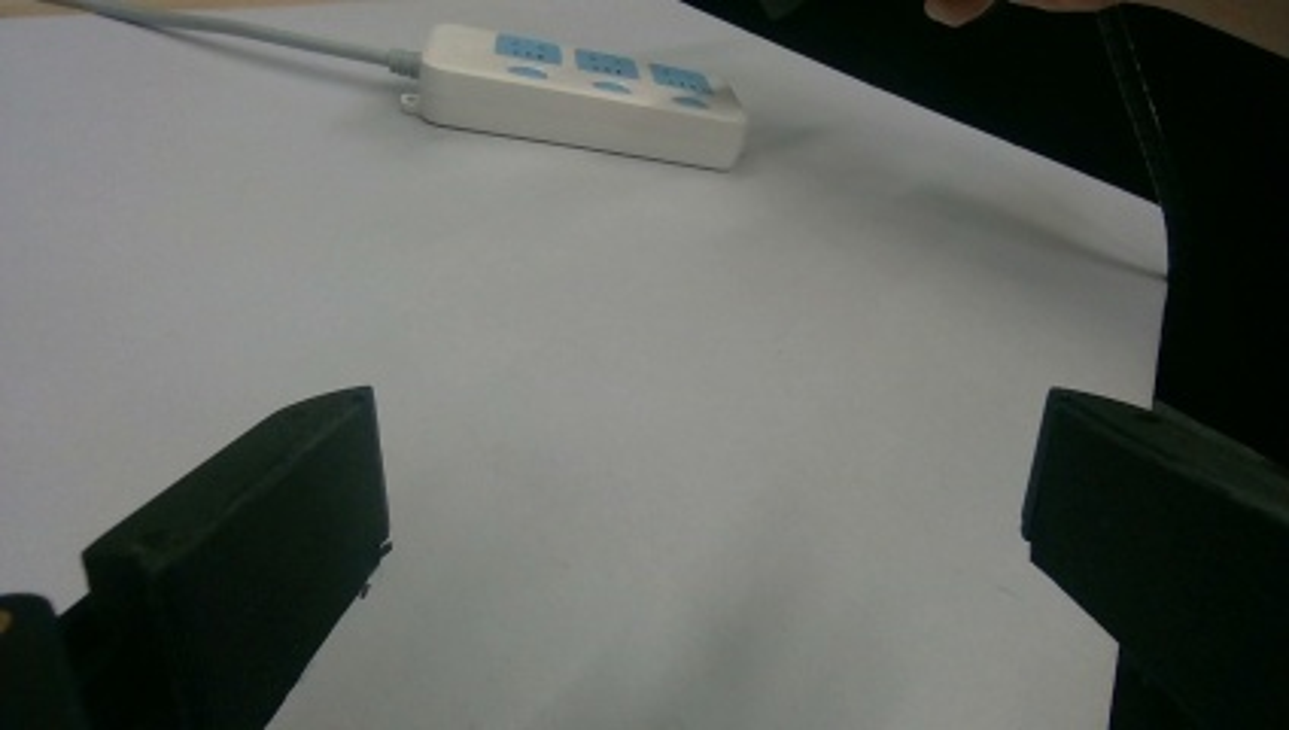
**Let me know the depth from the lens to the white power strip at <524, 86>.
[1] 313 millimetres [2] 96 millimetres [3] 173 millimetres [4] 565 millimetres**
1

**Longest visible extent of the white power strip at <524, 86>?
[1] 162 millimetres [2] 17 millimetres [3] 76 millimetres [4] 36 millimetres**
1

